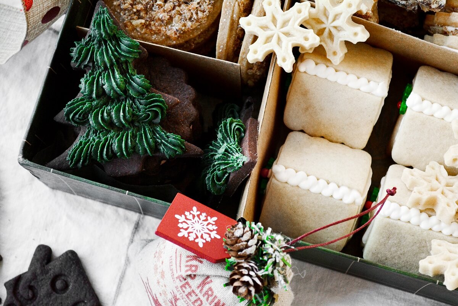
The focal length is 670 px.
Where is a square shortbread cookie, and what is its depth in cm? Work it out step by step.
Pixel: (313, 195)
Endpoints: (279, 231), (350, 148)
Apparent size = sqrt((350 - 279)^2 + (231 - 148)^2) = 109 px
Physical size: about 6.8 cm
Distance = focal length * physical size / apparent size = 670 * 6.8 / 109 = 41.8 cm
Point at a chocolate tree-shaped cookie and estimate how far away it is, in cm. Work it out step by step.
Pixel: (115, 101)
Endpoints: (99, 2), (130, 173)
Apparent size = sqrt((130 - 99)^2 + (173 - 2)^2) = 174 px
Physical size: about 9.8 cm
Distance = focal length * physical size / apparent size = 670 * 9.8 / 174 = 37.7 cm
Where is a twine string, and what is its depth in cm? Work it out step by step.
Pixel: (342, 221)
Endpoints: (285, 252), (395, 193)
Apparent size = sqrt((395 - 285)^2 + (252 - 193)^2) = 125 px
Physical size: about 6.6 cm
Distance = focal length * physical size / apparent size = 670 * 6.6 / 125 = 35.4 cm
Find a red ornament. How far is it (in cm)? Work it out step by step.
Pixel: (196, 228)
Endpoints: (167, 211), (229, 256)
Apparent size = sqrt((229 - 167)^2 + (256 - 211)^2) = 77 px
Physical size: about 4.0 cm
Distance = focal length * physical size / apparent size = 670 * 4.0 / 77 = 34.8 cm
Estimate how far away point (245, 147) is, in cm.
37.8
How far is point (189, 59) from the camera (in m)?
0.420
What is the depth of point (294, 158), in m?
0.419
